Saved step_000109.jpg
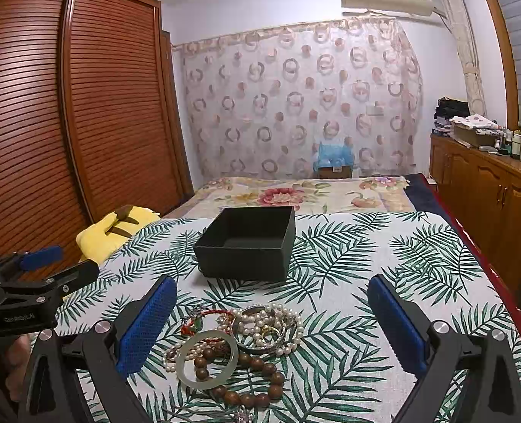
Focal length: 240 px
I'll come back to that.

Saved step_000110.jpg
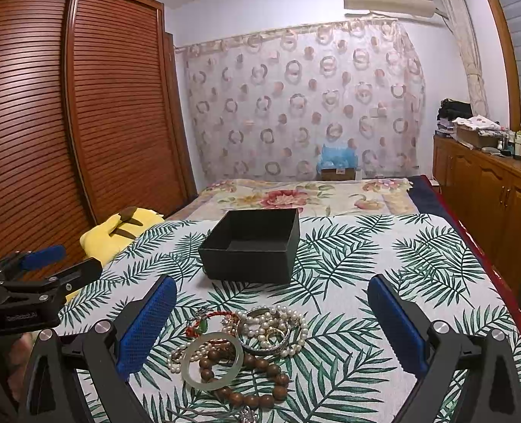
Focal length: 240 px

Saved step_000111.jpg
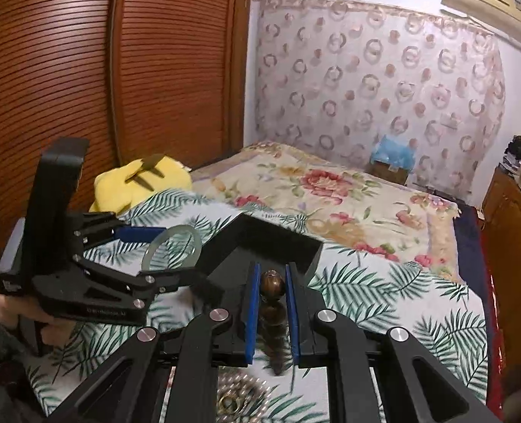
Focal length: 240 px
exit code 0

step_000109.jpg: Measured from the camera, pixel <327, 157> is 2.05 m away.
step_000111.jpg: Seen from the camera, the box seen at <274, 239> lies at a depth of 0.33 m.
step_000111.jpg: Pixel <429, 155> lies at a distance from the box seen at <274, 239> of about 1.93 m.
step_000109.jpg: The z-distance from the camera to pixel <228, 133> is 2.24 m.
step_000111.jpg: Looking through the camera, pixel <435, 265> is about 0.68 m away.
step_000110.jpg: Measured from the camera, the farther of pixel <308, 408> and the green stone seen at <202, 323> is the green stone seen at <202, 323>.
